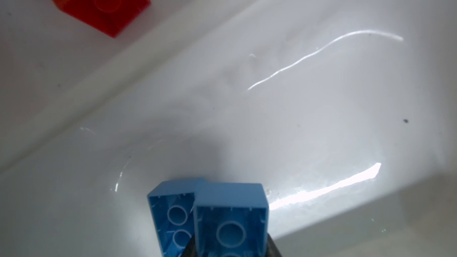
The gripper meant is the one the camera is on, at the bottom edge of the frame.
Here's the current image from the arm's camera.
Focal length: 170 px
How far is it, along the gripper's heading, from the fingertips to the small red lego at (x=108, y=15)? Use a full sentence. The gripper's remaining advance to be level with the small red lego at (x=108, y=15) is 5.1 cm.
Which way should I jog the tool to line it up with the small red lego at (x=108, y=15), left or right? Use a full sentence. To line up with the small red lego at (x=108, y=15), the gripper must shift left.
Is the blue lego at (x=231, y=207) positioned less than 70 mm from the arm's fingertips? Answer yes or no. yes
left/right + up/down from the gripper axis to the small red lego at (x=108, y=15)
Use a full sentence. The in-plane displacement from the gripper axis to the small red lego at (x=108, y=15) amounts to 6.6 cm to the left and 10.6 cm up.
